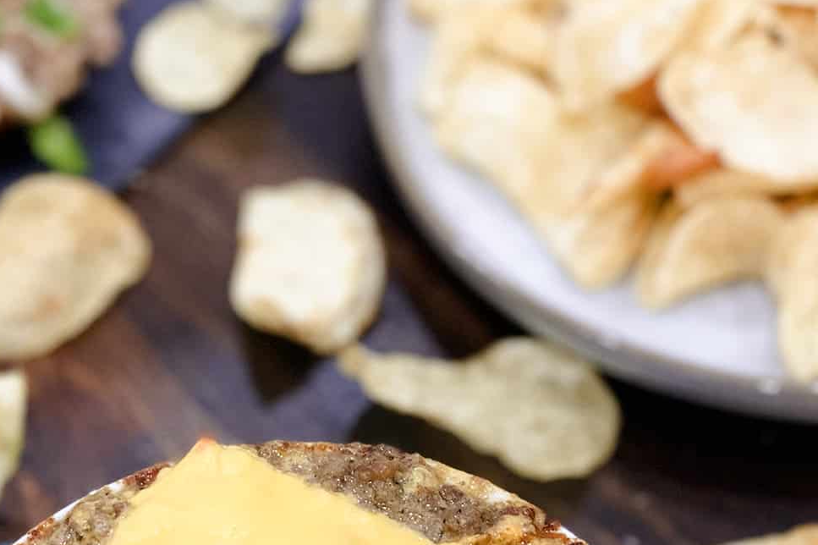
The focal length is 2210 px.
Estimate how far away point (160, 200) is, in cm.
52.0
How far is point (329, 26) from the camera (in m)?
0.551
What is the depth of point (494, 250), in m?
0.465
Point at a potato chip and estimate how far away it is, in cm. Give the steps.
Position in the image: (503, 402)
Edges: (339, 362), (619, 432)
Size in pixels = √((619 - 339)² + (432 - 362)²) = 289 px
True size ≈ 6.0 cm
Distance from the camera = focal length · true size / size in pixels = 2210 · 6.0 / 289 = 45.9 cm
